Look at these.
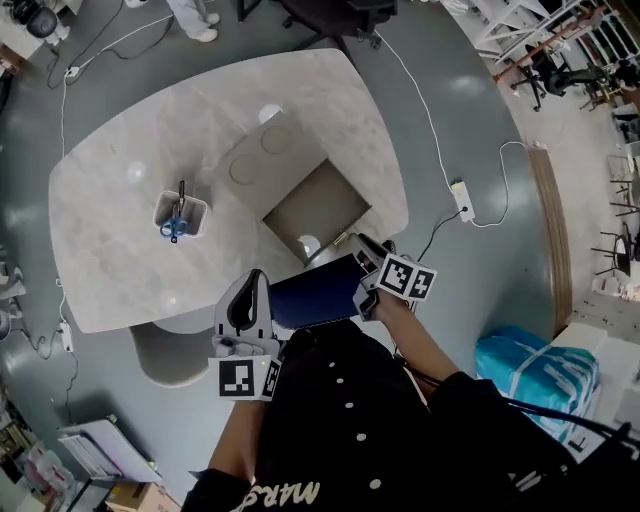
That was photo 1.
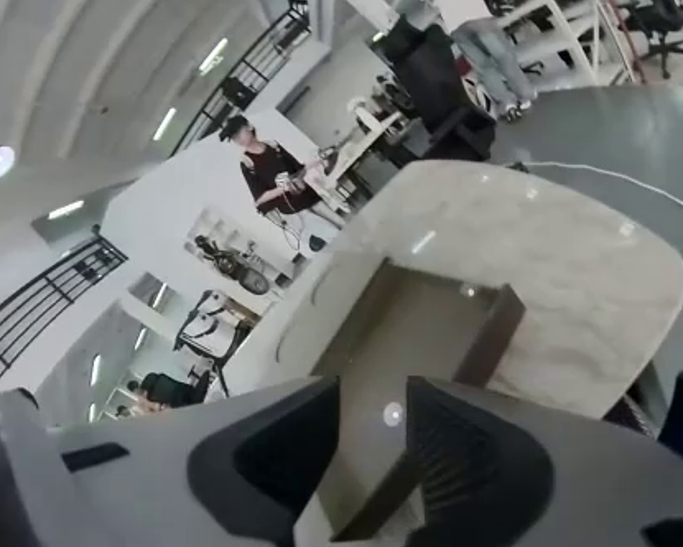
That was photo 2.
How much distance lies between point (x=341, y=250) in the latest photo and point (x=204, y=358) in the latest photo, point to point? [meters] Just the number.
4.00
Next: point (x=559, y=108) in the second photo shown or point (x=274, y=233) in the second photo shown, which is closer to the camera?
point (x=559, y=108) in the second photo shown
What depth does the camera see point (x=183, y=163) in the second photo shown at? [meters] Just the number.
3.54
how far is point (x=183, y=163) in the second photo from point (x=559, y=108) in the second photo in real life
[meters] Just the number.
4.88
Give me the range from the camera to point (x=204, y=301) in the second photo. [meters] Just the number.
4.13
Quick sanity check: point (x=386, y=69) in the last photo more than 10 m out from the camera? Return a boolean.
false
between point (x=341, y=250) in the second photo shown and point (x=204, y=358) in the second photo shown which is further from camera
point (x=204, y=358) in the second photo shown
